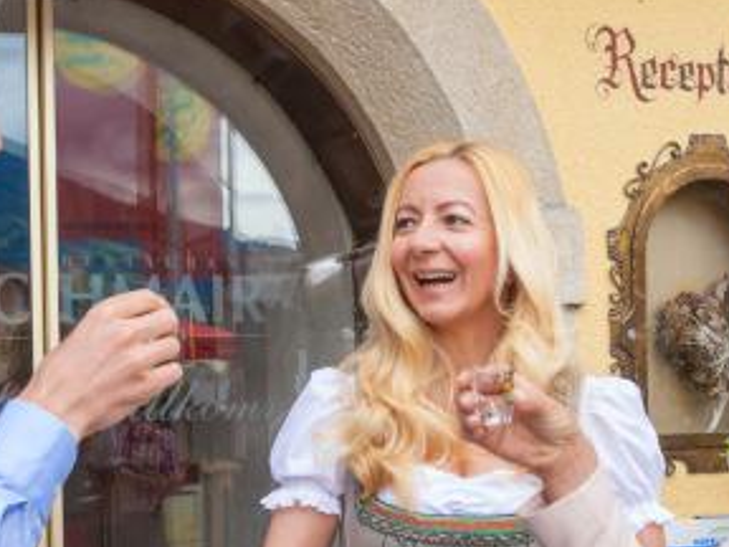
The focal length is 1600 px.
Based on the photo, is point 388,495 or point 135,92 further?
point 135,92

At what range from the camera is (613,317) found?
4217 mm

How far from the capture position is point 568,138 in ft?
13.8

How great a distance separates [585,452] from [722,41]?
2.68 m

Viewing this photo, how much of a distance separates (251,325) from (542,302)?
1.93 metres

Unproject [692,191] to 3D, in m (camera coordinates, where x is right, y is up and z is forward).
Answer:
(0.91, 0.23, 4.41)

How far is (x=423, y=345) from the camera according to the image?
2.59m

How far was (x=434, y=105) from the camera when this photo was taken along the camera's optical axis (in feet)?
13.4

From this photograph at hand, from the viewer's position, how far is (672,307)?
434 centimetres

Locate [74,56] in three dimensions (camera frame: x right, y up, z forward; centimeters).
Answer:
(-75, 56, 427)

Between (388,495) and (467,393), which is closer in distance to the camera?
(467,393)

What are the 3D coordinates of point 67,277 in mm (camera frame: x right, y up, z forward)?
(-768, -12, 4211)

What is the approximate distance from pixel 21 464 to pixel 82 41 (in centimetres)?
291

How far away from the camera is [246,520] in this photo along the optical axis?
4.42 meters

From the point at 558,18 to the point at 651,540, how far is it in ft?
6.27

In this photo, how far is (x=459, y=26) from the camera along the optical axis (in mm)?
4056

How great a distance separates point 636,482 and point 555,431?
0.84 meters

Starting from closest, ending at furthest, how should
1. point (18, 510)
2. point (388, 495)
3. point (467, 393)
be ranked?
point (18, 510)
point (467, 393)
point (388, 495)

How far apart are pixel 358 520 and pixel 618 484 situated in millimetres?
451

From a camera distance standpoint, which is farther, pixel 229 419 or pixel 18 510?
pixel 229 419

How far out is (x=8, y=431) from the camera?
5.00ft

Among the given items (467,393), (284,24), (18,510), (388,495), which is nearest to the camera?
(18,510)

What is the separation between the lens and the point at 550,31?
165 inches
